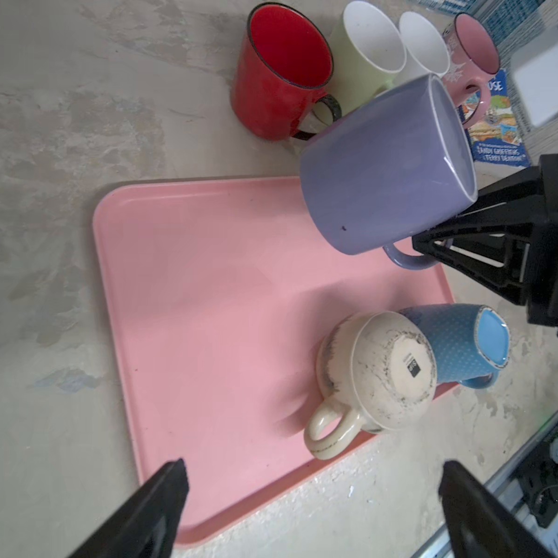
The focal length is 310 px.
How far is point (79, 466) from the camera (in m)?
0.219
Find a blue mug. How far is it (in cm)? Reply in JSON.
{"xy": [466, 332], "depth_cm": 28.2}
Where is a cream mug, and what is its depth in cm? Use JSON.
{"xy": [376, 367], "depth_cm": 24.5}
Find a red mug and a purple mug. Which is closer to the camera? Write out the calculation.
Red mug: at (277, 109), depth: about 31.4 cm
Purple mug: at (388, 181), depth: about 17.4 cm
Depths: 17.4 < 31.4
Closer to the camera: purple mug
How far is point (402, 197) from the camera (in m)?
0.176
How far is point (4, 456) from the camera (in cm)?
20.4
